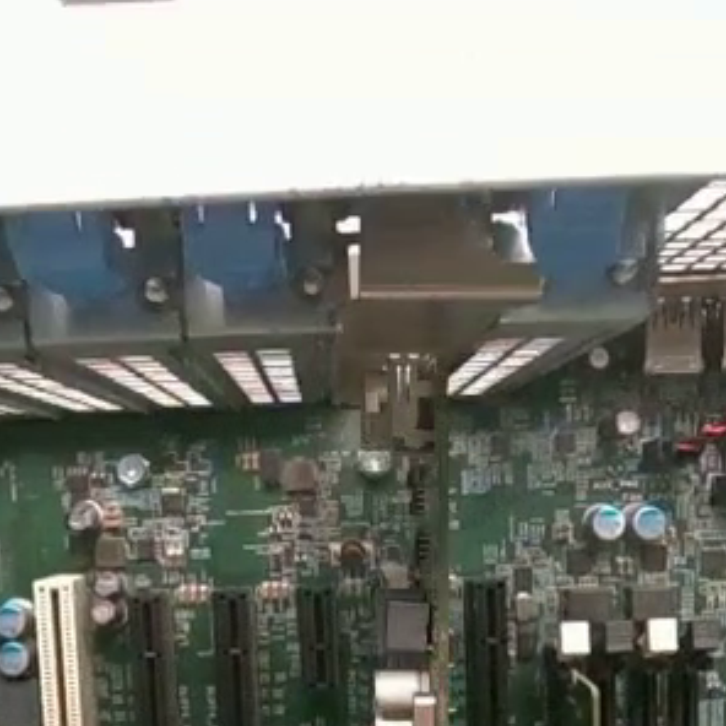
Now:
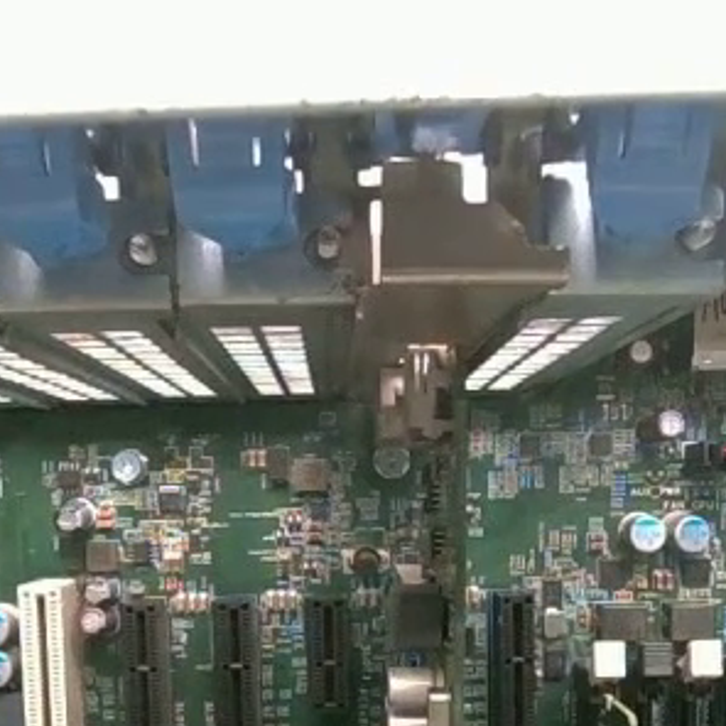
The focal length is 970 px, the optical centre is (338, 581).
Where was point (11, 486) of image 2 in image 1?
[24, 491]
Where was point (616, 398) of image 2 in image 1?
[578, 400]
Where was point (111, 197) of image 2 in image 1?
[129, 246]
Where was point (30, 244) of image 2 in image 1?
[63, 287]
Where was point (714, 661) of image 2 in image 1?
[671, 637]
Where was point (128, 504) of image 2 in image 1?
[133, 504]
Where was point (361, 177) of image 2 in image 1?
[340, 226]
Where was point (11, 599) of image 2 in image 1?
[26, 594]
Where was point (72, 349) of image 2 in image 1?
[91, 371]
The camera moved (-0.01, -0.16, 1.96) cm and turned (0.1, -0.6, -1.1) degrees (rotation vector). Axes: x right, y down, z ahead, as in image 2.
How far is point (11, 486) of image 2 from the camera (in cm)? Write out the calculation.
Match in image 1: (24, 491)
Lens distortion: small
With the camera's turn undone = (24, 491) rotated by (-0.1, 0.6, 1.1) degrees = (37, 487)
Shift in x = 37 − 11 = 26 px
Pixels from centre = 37 − 338 = -301 px
Depth = (focal length × move right − pixels from centre × move ahead) / shift = (970 × (-0.01) − (-301) × 1.96) / 26 = (-9.7 − (-589.96)) / 26 = 580.26 / 26 = 22.3 cm
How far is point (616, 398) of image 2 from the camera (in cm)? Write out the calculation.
Match in image 1: (578, 400)
Lens distortion: small
With the camera's turn undone = (578, 400) rotated by (-0.1, 0.6, 1.1) degrees = (592, 406)
Shift in x = 592 − 616 = -24 px
Pixels from centre = 592 − 338 = 254 px
Depth = (focal length × move right − pixels from centre × move ahead) / shift = (970 × (-0.01) − 254 × 1.96) / (-24) = (-9.7 − 497.84) / (-24) = -507.54 / (-24) = 21.1 cm
